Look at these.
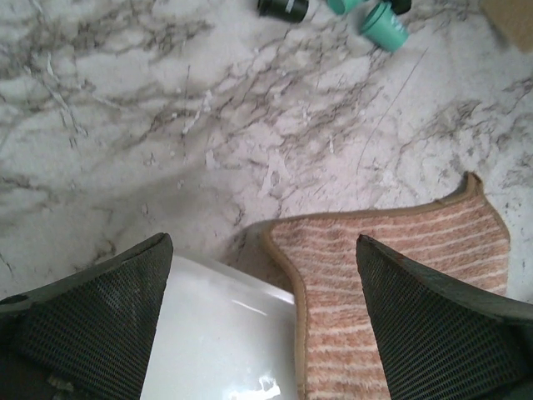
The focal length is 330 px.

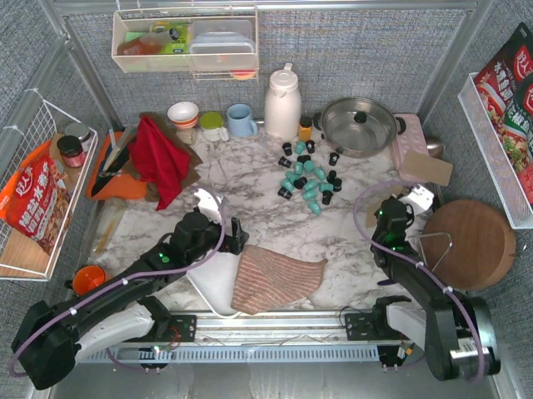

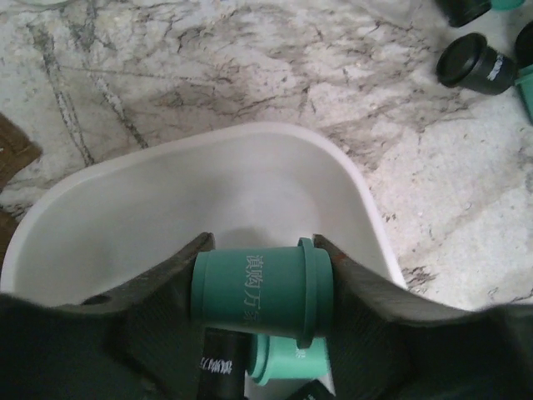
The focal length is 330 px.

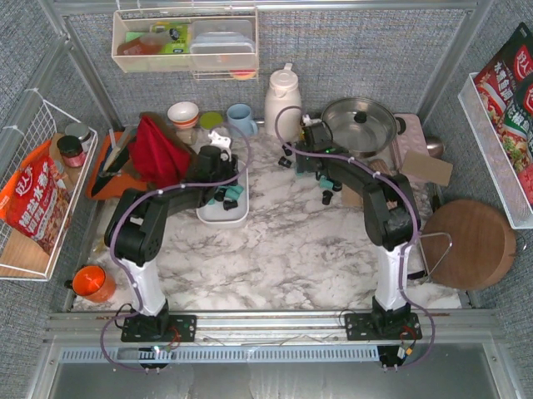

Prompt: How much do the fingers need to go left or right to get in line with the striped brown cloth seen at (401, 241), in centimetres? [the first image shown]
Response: 13.0 right

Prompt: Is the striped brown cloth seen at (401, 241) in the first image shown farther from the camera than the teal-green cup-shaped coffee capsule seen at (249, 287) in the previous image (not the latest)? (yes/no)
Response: Yes.

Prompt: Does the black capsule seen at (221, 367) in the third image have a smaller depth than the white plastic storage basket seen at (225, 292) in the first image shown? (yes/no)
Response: Yes.

